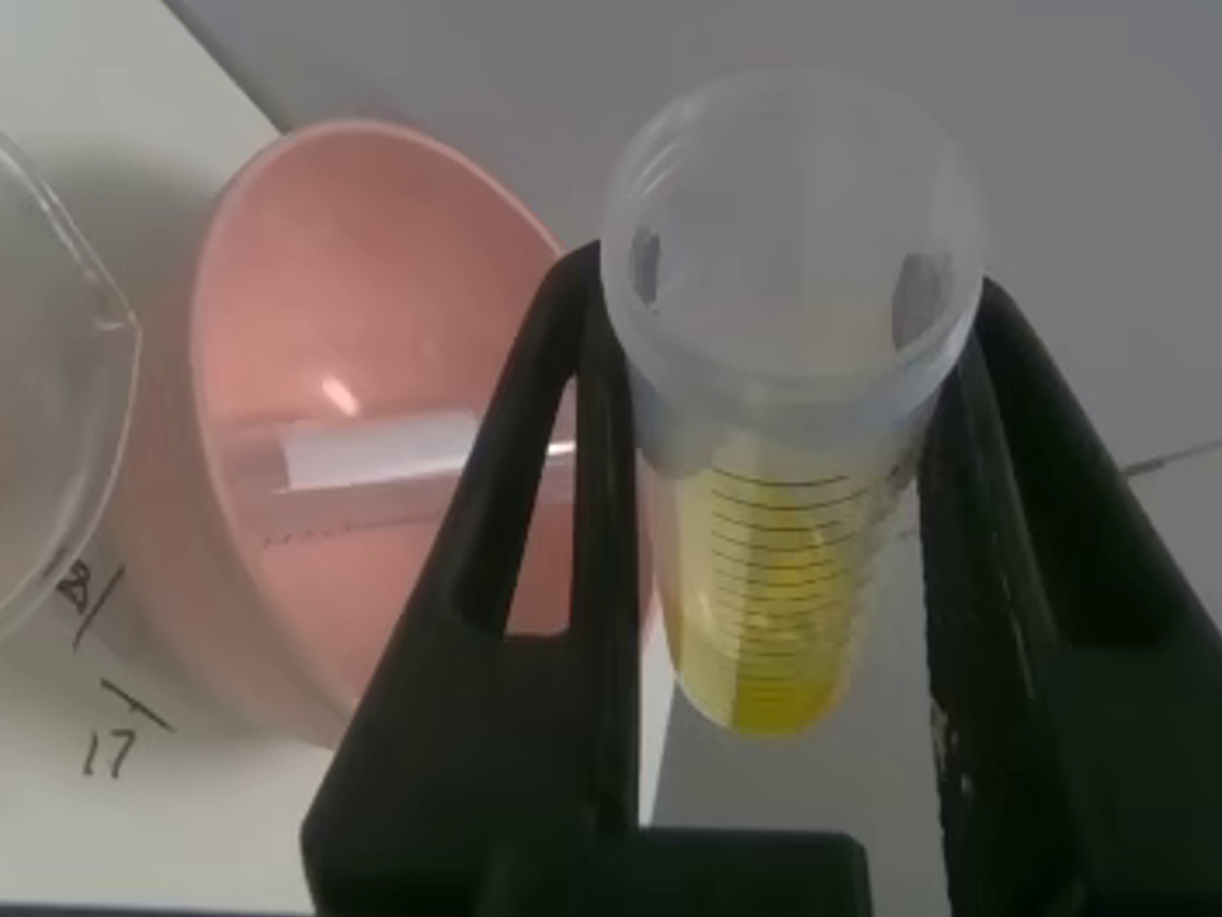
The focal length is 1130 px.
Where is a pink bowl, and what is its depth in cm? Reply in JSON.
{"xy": [373, 255], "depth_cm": 29.2}
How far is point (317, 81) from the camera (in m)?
0.332
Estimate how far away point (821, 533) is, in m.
0.117
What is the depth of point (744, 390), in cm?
9.9
